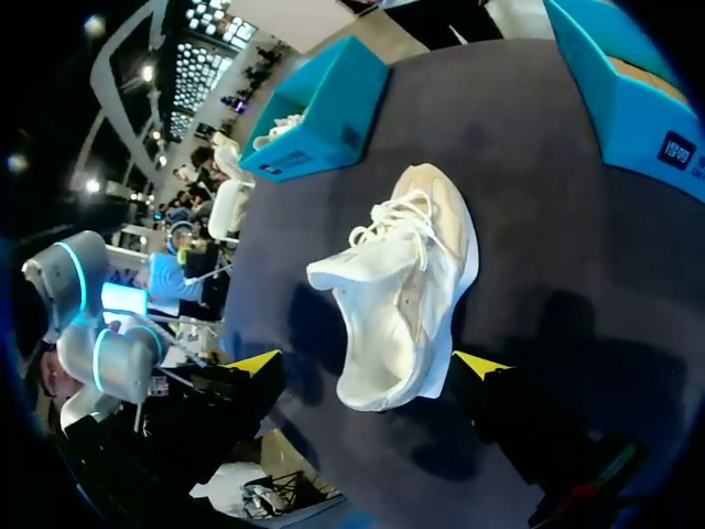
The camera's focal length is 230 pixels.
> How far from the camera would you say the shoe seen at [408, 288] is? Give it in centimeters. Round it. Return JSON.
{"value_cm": 18}
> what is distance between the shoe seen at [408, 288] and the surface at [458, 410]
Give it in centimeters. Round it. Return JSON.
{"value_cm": 18}
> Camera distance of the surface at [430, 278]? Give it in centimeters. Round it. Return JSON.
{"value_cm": 20}
